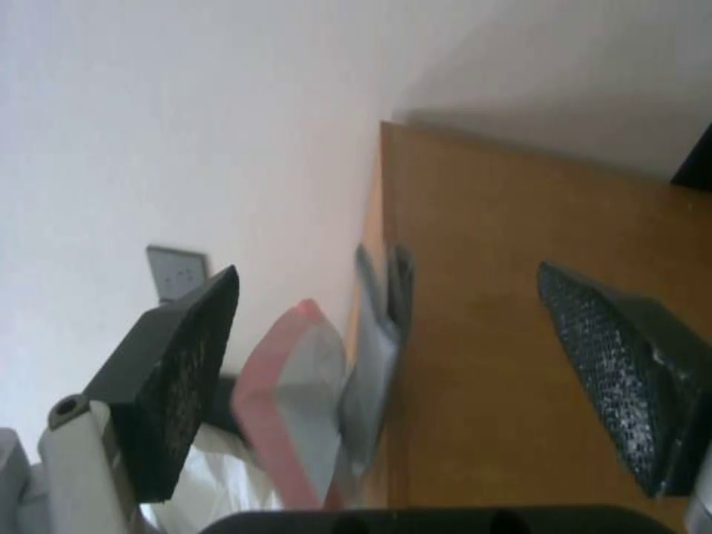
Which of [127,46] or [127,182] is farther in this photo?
[127,182]

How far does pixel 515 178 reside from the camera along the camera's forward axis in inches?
15.82

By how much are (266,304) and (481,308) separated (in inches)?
16.44

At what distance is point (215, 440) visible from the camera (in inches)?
26.96

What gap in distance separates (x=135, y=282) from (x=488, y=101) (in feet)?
1.909

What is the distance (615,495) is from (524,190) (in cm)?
24.3

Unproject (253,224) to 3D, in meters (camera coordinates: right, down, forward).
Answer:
(-0.151, -0.048, 0.527)

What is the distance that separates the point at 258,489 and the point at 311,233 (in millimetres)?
381

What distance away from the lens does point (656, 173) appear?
18.16 inches

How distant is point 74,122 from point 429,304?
477 millimetres

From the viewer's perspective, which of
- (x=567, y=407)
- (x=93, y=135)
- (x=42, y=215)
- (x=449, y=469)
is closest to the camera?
(x=449, y=469)

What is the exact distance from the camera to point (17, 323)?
67.1 centimetres

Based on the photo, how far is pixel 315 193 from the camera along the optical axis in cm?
49.5

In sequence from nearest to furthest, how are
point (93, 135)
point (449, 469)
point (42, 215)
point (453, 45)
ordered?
point (449, 469) → point (453, 45) → point (93, 135) → point (42, 215)

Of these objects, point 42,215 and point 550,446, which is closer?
point 550,446

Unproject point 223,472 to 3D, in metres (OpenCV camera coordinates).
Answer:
(-0.246, 0.283, 0.663)

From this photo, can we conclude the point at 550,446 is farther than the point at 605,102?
No

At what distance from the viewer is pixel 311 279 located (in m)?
0.582

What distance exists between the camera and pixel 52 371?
0.749m

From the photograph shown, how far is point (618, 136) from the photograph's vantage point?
0.439 meters

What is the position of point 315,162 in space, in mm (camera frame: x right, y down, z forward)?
(-53, -104, 470)

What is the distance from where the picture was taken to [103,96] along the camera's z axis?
17.05 inches

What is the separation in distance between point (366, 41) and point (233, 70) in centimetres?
15.2
